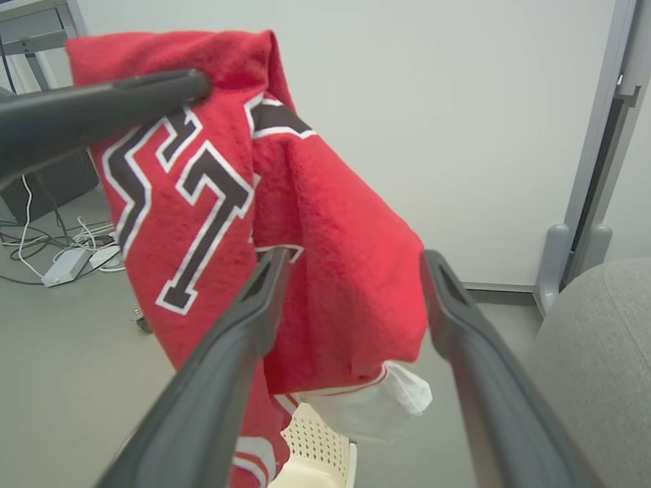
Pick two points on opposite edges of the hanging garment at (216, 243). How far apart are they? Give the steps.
Physical size ≈ 9.3 cm
Opposite edges: (129, 278), (367, 184)
Apparent size = √((367 − 129)² + (278 − 184)²) = 256 px
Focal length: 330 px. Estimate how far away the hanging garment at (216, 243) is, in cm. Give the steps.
Distance from the camera = focal length × physical size ÷ apparent size = 330 × 9.3 ÷ 256 = 12.0 cm
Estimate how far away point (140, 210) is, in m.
0.112
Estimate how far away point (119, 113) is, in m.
0.100
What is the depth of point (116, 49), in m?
0.109
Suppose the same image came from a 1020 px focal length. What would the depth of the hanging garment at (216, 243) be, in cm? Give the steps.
Distance from the camera = focal length × physical size ÷ apparent size = 1020 × 9.3 ÷ 256 = 37.1 cm
